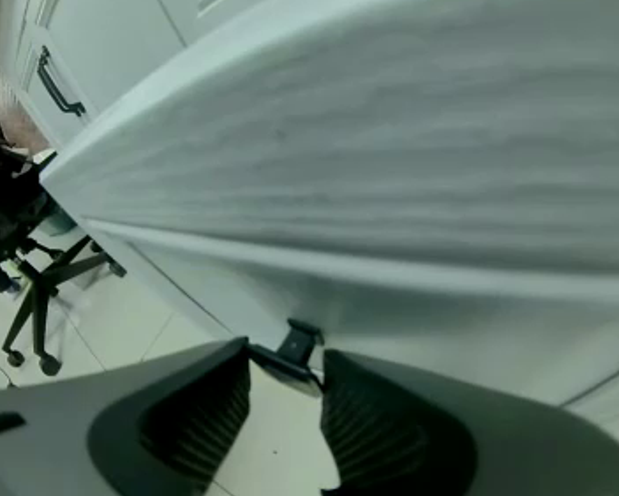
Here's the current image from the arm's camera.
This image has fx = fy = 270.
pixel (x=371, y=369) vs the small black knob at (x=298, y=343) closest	pixel (x=371, y=369)
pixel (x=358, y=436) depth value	0.08 m
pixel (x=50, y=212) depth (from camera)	0.75 m
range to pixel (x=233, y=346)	0.10 m
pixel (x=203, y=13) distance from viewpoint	0.14 m
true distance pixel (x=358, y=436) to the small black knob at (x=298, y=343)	0.04 m
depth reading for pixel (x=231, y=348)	0.09 m
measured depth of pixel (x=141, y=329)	0.63 m
